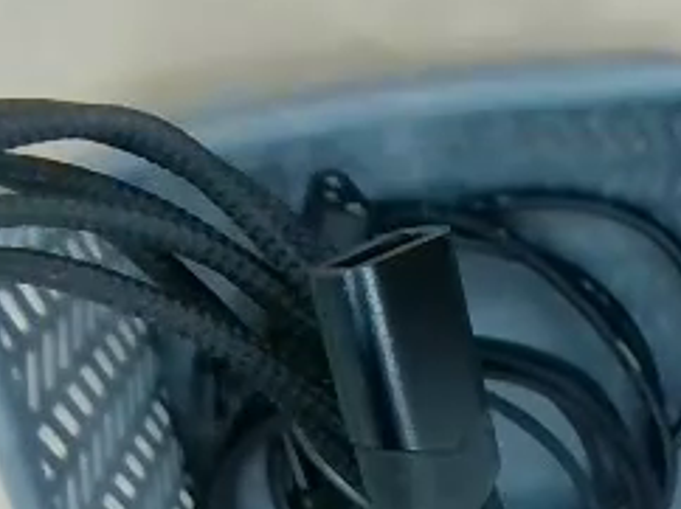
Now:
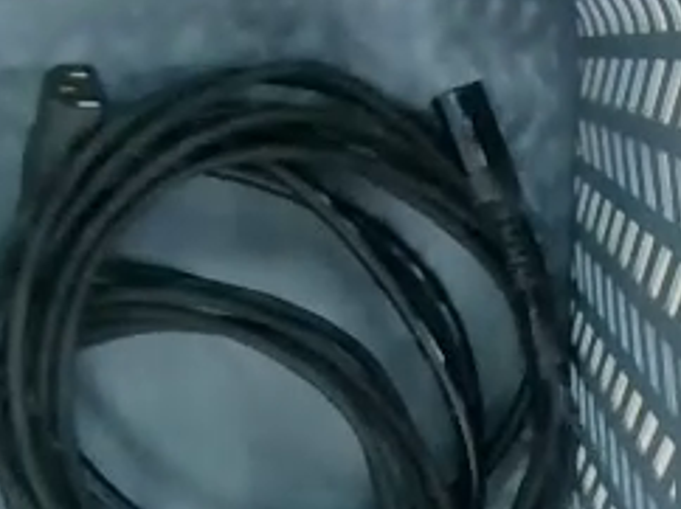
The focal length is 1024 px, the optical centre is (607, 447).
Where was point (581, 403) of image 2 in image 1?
out of view
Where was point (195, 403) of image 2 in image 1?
hidden
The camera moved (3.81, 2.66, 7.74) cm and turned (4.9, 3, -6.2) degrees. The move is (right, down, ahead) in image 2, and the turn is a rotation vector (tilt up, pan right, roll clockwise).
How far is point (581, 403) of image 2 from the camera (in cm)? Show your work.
In image 1: out of view, so can't triangulate
Estimated depth ≈ 28.6 cm
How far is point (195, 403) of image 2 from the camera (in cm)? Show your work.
In image 1: hidden, so can't triangulate
Estimated depth ≈ 28.5 cm
